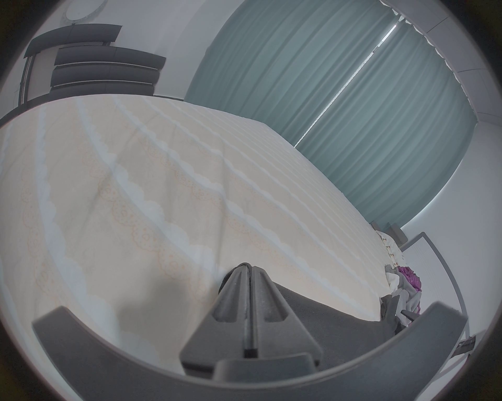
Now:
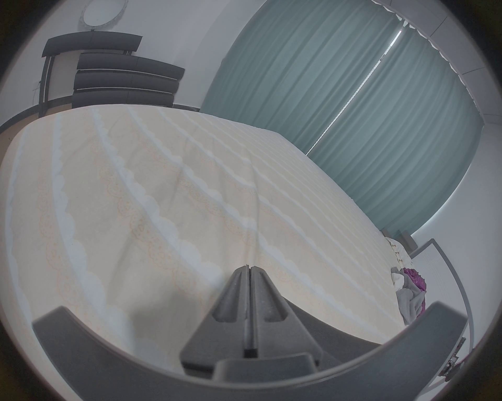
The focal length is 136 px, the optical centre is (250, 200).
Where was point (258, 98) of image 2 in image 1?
[244, 87]
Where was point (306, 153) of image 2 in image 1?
[294, 145]
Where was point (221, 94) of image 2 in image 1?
[205, 84]
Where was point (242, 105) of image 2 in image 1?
[227, 95]
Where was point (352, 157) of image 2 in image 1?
[342, 149]
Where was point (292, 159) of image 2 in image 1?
[279, 151]
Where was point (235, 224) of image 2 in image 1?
[181, 256]
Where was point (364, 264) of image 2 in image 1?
[360, 271]
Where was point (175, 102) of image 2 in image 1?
[155, 93]
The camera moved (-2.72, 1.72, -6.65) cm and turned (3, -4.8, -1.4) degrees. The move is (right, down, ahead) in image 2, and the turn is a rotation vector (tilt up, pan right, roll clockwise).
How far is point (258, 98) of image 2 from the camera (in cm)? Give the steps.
Match in image 1: (244, 87)
Lens distortion: too large to triangulate
Depth ≈ 139.2 cm
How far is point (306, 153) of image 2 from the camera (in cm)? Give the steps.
Match in image 1: (294, 145)
Lens distortion: small
Without the rotation = (294, 145) rotated by (-3, 4.8, 1.4) degrees = (307, 153)
Parallax in x = 307 - 306 = 1 px, too small to triangulate
Depth ≈ 137.1 cm
